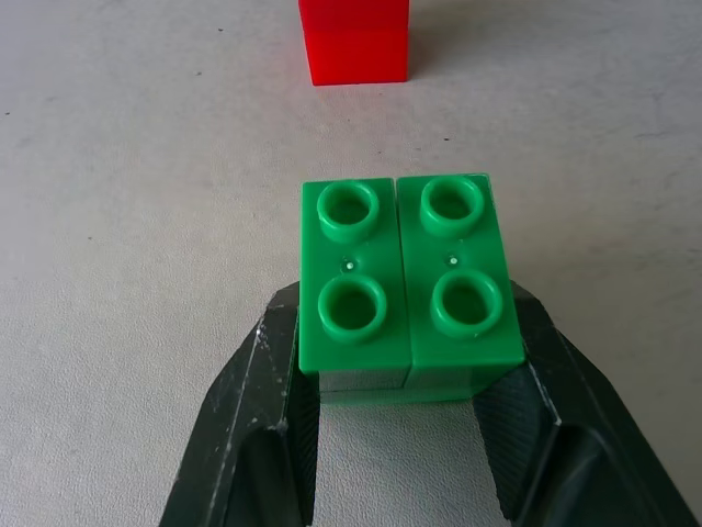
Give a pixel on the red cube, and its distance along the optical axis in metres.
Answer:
[353,42], 0.138 metres

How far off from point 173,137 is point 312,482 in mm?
118

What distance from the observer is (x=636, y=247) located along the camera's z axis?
113mm

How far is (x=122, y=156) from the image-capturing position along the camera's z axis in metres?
0.14

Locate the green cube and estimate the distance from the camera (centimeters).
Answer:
(411, 287), 6.9 centimeters

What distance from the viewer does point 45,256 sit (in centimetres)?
12.5

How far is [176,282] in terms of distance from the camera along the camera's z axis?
0.386ft

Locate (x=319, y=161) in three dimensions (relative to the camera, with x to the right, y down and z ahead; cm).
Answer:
(-1.0, -3.2, 13.6)

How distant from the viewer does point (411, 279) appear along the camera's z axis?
0.228 ft

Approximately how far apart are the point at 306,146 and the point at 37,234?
0.282 ft

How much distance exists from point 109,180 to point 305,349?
0.355ft

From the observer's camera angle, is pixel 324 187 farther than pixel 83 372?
No

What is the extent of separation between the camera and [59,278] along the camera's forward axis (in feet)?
0.40

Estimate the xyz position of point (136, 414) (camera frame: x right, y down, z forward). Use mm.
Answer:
(-52, 36, 103)

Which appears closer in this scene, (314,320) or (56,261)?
(314,320)

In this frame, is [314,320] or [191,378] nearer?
[314,320]

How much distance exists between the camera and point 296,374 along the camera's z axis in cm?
6.7

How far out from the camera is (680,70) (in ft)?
0.47

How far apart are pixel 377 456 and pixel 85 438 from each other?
70mm
